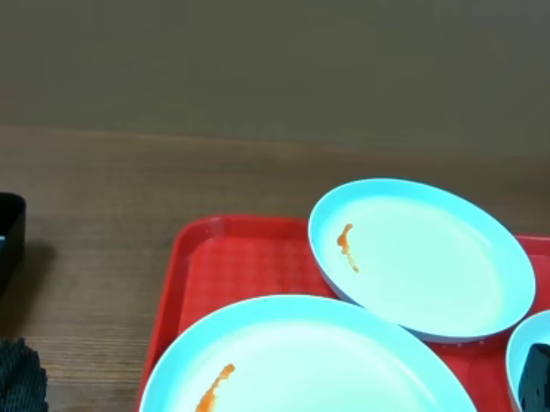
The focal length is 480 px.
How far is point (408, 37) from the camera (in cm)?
58.4
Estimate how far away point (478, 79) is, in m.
0.622
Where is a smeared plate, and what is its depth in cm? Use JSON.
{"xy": [338, 394], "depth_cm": 29.1}
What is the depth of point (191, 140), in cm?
60.2
